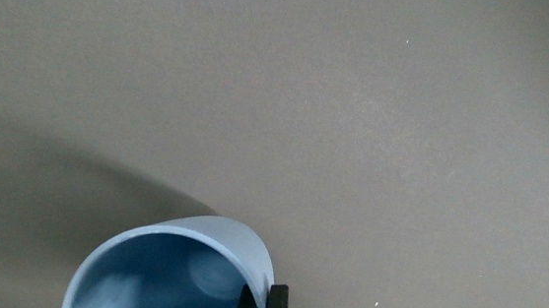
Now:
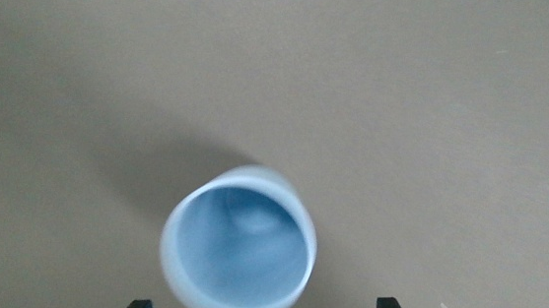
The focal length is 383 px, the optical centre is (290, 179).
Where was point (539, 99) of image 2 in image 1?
[403, 109]
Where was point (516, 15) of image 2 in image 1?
[376, 26]
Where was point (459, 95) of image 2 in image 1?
[333, 113]
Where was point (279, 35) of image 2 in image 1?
[117, 61]
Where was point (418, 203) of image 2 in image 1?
[306, 229]
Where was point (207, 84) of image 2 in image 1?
[21, 134]
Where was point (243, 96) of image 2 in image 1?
[80, 144]
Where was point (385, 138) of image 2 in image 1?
[264, 168]
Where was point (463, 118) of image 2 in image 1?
[339, 136]
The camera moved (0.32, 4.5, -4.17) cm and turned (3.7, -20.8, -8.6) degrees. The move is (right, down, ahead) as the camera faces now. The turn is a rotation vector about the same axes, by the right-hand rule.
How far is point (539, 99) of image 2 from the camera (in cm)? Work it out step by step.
Same point in image 1: (403, 109)
Lens distortion: small
With the camera's turn undone = (403, 109) rotated by (-3.7, 20.8, 8.6) degrees = (589, 156)
Disparity in y = 156 - 99 = 57 px
Pixels from centre = 156 - 179 = -23 px
Depth = (focal length * move down - pixels from centre * move ahead) / disparity = (383 * 4.5 - (-23) * (-4.17)) / 57 = (1723.5 - 95.91) / 57 = 1627.59 / 57 = 28.6 cm
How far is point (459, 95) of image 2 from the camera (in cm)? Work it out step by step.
Same point in image 1: (333, 113)
Lens distortion: small
With the camera's turn undone = (333, 113) rotated by (-3.7, 20.8, 8.6) degrees = (494, 151)
Disparity in y = 151 - 95 = 56 px
Pixels from centre = 151 - 179 = -28 px
Depth = (focal length * move down - pixels from centre * move ahead) / disparity = (383 * 4.5 - (-28) * (-4.17)) / 56 = (1723.5 - 116.76) / 56 = 1606.74 / 56 = 28.7 cm
